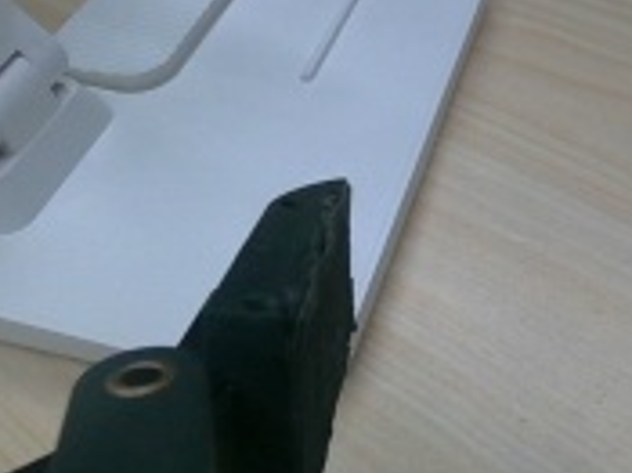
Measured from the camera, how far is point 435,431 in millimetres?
167

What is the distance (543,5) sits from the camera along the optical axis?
25.7 cm

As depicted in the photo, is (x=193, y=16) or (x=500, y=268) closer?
(x=500, y=268)

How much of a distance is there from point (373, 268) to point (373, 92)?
6.2 centimetres

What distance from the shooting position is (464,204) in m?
0.206

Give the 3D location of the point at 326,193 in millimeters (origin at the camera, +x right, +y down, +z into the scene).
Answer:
(2, -5, 98)

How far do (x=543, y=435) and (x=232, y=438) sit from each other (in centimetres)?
10.5

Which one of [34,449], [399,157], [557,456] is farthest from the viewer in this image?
[399,157]

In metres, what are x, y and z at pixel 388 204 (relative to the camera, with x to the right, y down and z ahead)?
(0.018, -0.008, 0.194)

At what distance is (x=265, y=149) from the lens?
0.703 feet

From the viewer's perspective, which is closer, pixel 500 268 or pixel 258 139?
pixel 500 268

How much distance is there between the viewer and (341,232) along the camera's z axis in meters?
0.093

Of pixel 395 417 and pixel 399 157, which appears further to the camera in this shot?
pixel 399 157

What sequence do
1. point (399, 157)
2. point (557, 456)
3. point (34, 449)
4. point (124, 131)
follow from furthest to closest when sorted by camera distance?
point (124, 131), point (399, 157), point (34, 449), point (557, 456)

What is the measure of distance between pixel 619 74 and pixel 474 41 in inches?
1.89

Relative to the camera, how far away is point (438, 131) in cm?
22.5

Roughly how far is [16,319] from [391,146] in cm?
9.7

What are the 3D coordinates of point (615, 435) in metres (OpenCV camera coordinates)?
(0.063, 0.042, 0.159)

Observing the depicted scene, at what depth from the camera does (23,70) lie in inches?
7.93

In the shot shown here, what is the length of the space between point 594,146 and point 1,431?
0.162 meters

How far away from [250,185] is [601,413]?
10.2 centimetres

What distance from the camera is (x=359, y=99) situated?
0.721 ft

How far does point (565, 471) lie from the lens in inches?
6.16
